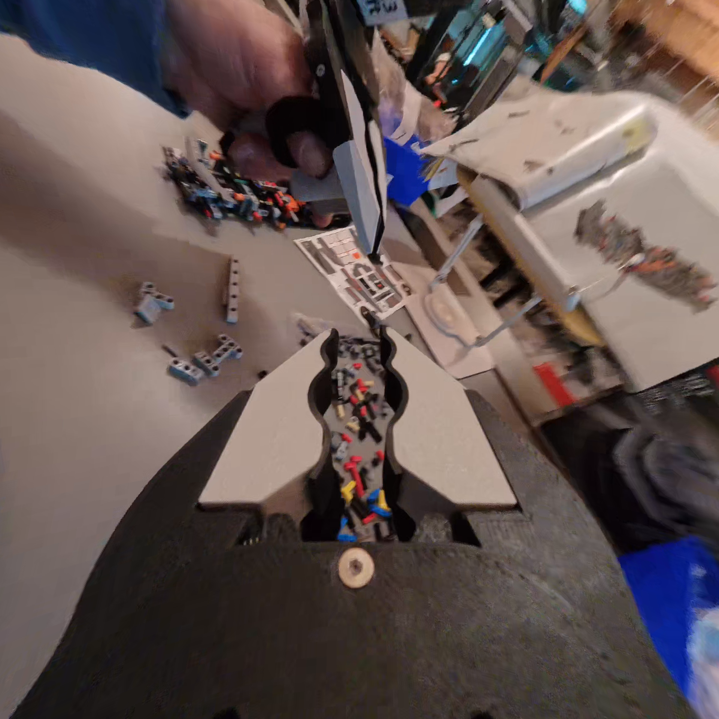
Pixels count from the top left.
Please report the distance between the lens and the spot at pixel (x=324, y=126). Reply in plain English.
In camera coordinates, the spot at pixel (x=324, y=126) has a depth of 18.5 centimetres.
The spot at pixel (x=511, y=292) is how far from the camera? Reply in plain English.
From the lens, the spot at pixel (x=511, y=292) is about 200.5 centimetres away.
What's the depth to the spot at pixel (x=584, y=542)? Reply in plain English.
The camera is separated from the spot at pixel (x=584, y=542) by 5.7 centimetres.
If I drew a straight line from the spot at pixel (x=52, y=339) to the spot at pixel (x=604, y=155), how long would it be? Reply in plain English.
As the crow flies, the spot at pixel (x=52, y=339) to the spot at pixel (x=604, y=155) is 57.3 centimetres.
